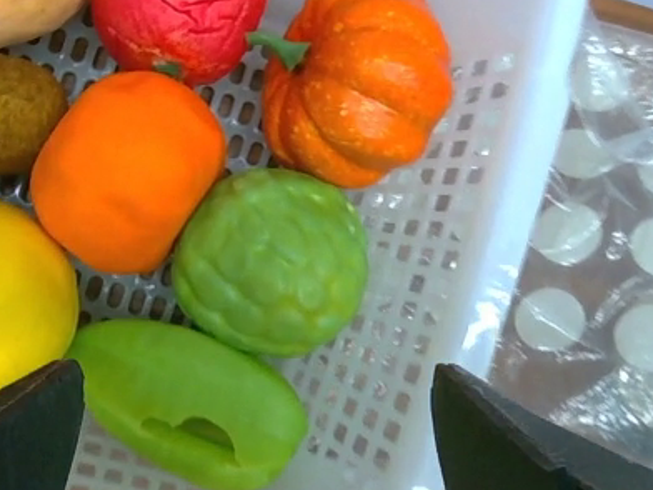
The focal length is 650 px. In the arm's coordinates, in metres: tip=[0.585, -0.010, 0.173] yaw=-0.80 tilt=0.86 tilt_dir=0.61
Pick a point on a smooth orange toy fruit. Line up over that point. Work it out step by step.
Smooth orange toy fruit: pixel (124, 169)
Spot straight below the gripper: (217, 338)
Gap right in the picture ≈ -0.034 m
Gap up in the picture ≈ 0.058 m
Picture right, in the arm's axes = (cos(yaw), sin(yaw)) = (cos(-0.80), sin(-0.80)) = (0.697, -0.717)
Picture up, in the arm's axes = (-sin(yaw), cos(yaw)) = (0.717, 0.697)
Move = gap right * picture right + gap up * picture up = -0.034 * (0.697, -0.717) + 0.058 * (0.717, 0.697) = (0.018, 0.065) m
New position = tip + move = (0.585, -0.010) + (0.018, 0.065) = (0.603, 0.055) m
Length of the move = sqrt(0.018^2 + 0.065^2) = 0.067 m
Lined up before moving (within 0.02 m)? 0.067 >= 0.02, so no
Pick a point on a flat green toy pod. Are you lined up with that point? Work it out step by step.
Flat green toy pod: pixel (185, 402)
Spot straight below the gripper: (217, 338)
Gap right in the picture ≈ -0.012 m
Gap up in the picture ≈ -0.024 m
Picture right, in the arm's axes = (cos(yaw), sin(yaw)) = (cos(-0.80), sin(-0.80)) = (0.697, -0.717)
Picture up, in the arm's axes = (-sin(yaw), cos(yaw)) = (0.717, 0.697)
Move = gap right * picture right + gap up * picture up = -0.012 * (0.697, -0.717) + (-0.024) * (0.717, 0.697) = (-0.026, -0.008) m
New position = tip + move = (0.585, -0.010) + (-0.026, -0.008) = (0.559, -0.018) m
Length of the move = sqrt((-0.026)^2 + (-0.008)^2) = 0.027 m
Lined up (within 0.02 m)? 0.027 >= 0.02, so no
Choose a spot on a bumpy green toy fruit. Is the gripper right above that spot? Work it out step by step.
Bumpy green toy fruit: pixel (269, 260)
Spot straight below the gripper: (217, 338)
Gap right in the picture ≈ 0.016 m
Gap up in the picture ≈ 0.029 m
Picture right, in the arm's axes = (cos(yaw), sin(yaw)) = (cos(-0.80), sin(-0.80)) = (0.697, -0.717)
Picture up, in the arm's axes = (-sin(yaw), cos(yaw)) = (0.717, 0.697)
Move = gap right * picture right + gap up * picture up = 0.016 * (0.697, -0.717) + 0.029 * (0.717, 0.697) = (0.032, 0.009) m
New position = tip + move = (0.585, -0.010) + (0.032, 0.009) = (0.617, -0.001) m
Length of the move = sqrt(0.032^2 + 0.009^2) = 0.033 m
Lined up (within 0.02 m)? 0.033 >= 0.02, so no
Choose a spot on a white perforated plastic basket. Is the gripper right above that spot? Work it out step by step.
White perforated plastic basket: pixel (532, 0)
Spot straight below the gripper: (217, 338)
Gap right in the picture ≈ 0.101 m
Gap up in the picture ≈ 0.118 m
Picture right, in the arm's axes = (cos(yaw), sin(yaw)) = (cos(-0.80), sin(-0.80)) = (0.697, -0.717)
Picture up, in the arm's axes = (-sin(yaw), cos(yaw)) = (0.717, 0.697)
Move = gap right * picture right + gap up * picture up = 0.101 * (0.697, -0.717) + 0.118 * (0.717, 0.697) = (0.155, 0.010) m
New position = tip + move = (0.585, -0.010) + (0.155, 0.010) = (0.740, 0.000) m
Length of the move = sqrt(0.155^2 + 0.010^2) = 0.155 m
Lined up (within 0.02 m)? 0.155 >= 0.02, so no
